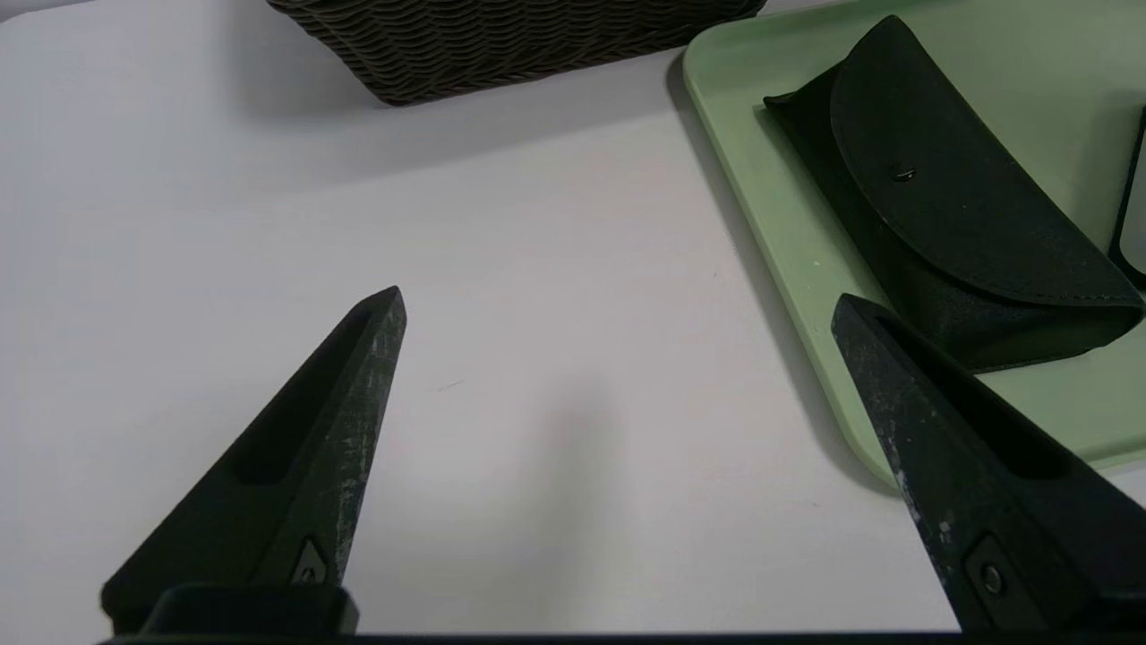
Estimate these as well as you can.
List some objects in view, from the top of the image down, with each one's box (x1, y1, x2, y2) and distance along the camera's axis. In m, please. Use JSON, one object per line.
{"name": "light green tray", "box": [684, 0, 1146, 483], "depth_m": 0.303}
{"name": "dark brown wicker basket", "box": [268, 0, 765, 105], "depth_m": 0.283}
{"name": "black leather glasses case", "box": [765, 16, 1144, 371], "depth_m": 0.225}
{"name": "black and white object", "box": [1109, 109, 1146, 289], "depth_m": 0.240}

